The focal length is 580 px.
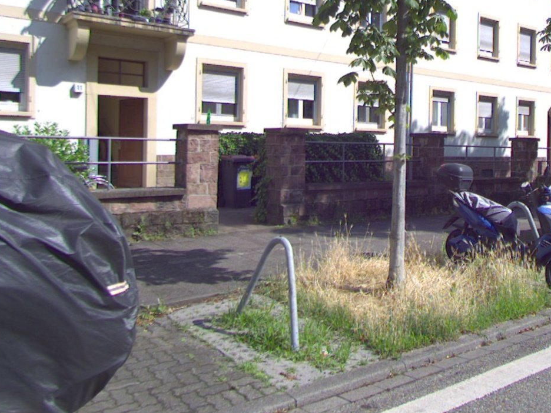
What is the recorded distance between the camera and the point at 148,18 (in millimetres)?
14370

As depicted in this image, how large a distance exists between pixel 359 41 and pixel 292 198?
449 centimetres

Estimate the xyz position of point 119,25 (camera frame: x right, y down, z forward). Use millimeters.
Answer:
(-3544, -3999, 13518)

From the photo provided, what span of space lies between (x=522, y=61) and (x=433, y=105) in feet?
18.8

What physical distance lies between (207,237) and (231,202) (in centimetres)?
385

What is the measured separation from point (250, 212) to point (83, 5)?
5.93m

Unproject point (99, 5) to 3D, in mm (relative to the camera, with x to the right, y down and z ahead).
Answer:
(-3942, -4367, 13327)

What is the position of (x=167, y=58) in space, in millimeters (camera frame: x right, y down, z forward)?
(-2638, -3522, 14515)

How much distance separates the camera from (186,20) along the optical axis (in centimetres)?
1474

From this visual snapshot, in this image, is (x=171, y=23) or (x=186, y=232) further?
(x=171, y=23)

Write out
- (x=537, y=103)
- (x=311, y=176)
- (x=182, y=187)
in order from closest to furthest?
(x=182, y=187), (x=311, y=176), (x=537, y=103)

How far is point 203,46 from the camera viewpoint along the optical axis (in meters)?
15.3

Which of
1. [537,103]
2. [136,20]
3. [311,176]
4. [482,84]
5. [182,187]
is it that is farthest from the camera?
[537,103]

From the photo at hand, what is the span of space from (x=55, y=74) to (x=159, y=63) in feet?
7.97

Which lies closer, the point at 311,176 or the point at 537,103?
the point at 311,176

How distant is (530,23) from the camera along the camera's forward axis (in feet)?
76.2

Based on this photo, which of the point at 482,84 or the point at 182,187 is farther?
the point at 482,84

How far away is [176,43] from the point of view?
1408cm

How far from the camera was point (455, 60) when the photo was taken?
68.1ft

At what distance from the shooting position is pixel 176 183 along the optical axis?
9060 millimetres

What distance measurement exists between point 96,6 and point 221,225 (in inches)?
259

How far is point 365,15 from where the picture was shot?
18.7 ft

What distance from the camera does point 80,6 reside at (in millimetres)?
12790
